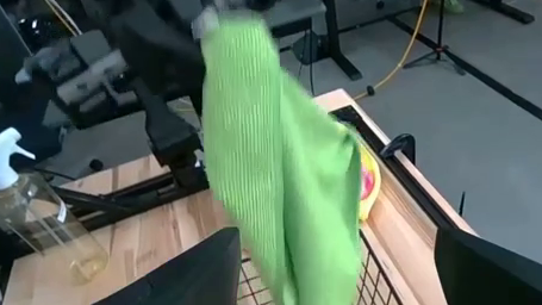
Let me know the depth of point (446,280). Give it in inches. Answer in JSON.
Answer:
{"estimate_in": 3.7}
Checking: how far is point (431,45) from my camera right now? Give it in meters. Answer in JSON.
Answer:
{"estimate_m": 2.758}
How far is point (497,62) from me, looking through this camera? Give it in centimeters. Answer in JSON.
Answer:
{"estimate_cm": 246.8}
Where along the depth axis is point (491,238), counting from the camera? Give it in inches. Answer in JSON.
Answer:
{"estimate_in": 59.4}
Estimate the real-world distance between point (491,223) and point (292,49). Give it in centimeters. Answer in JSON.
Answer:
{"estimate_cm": 188.4}
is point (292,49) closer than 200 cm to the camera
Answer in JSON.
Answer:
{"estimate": false}
